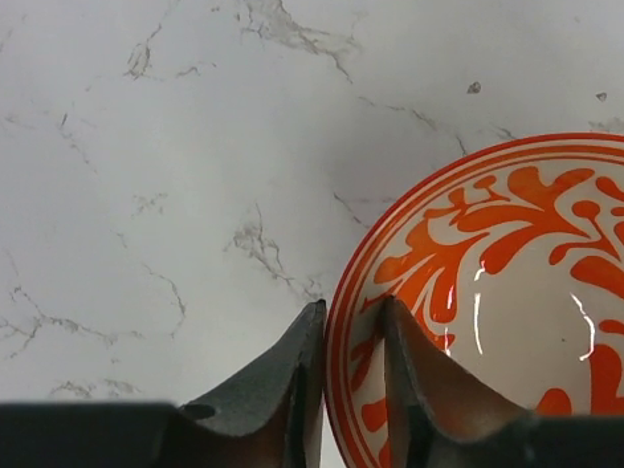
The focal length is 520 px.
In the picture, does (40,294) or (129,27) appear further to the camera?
(40,294)

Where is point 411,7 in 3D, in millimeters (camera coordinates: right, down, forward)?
(32, -73, 166)

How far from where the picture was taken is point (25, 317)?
22.0 centimetres

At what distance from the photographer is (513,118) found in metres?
0.16

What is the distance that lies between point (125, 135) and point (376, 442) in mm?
139

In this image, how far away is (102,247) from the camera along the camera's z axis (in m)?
0.21

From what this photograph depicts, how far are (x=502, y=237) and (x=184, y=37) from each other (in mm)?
127

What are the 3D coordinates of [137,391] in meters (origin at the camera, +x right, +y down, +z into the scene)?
(-0.070, 0.064, 0.214)

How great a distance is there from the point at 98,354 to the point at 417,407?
17.6 centimetres

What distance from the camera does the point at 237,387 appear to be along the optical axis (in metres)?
0.09

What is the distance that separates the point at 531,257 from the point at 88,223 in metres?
0.16

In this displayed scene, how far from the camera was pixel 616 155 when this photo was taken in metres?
0.13

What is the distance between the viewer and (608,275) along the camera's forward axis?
0.495ft

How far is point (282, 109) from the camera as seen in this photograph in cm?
18.1

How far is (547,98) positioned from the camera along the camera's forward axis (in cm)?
16.0

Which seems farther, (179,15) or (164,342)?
(164,342)

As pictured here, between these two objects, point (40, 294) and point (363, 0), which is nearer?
point (363, 0)

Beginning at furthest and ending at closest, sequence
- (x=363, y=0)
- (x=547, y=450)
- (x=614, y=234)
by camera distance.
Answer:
(x=363, y=0) > (x=614, y=234) > (x=547, y=450)

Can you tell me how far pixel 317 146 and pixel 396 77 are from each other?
35mm

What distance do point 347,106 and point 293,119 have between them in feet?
0.06

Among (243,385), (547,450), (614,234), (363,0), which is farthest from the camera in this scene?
(363,0)

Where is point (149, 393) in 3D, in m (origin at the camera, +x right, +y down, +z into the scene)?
(-0.065, 0.064, 0.213)

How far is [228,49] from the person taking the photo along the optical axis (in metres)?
0.18
